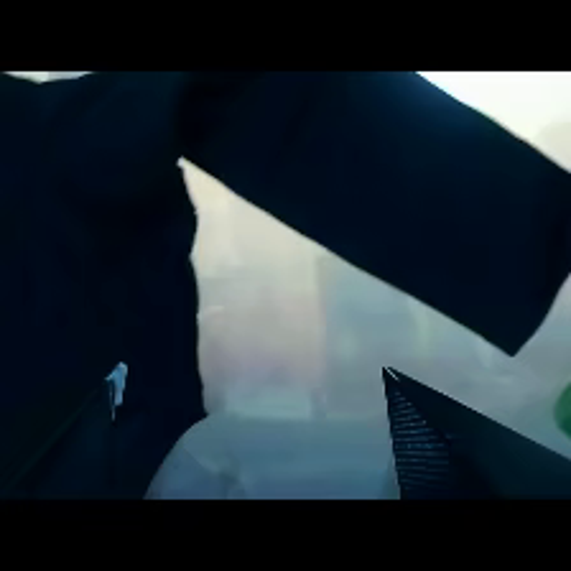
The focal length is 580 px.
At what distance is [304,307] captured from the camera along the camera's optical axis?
0.45m

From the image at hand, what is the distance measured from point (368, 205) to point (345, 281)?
6.2 cm

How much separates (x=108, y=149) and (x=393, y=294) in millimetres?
234

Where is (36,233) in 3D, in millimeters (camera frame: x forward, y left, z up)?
(460, 166, 65)

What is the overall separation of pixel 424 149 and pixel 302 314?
14.8 cm

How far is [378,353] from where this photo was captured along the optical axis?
0.44m

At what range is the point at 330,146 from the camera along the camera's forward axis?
1.331 ft

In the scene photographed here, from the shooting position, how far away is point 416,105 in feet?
1.28

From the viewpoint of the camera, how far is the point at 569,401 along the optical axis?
1.367 ft

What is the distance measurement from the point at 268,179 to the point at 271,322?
0.363 feet

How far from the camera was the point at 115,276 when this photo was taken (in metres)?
0.46

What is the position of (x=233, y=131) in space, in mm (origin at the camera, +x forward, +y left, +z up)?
(413, 10, 131)

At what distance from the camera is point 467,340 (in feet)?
1.41

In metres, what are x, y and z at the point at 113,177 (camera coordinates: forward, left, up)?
(0.427, 0.098, 0.102)

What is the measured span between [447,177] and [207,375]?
23.6 cm

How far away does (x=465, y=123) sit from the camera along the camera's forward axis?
0.39 meters

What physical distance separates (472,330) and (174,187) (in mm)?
245

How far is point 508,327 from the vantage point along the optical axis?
16.23 inches
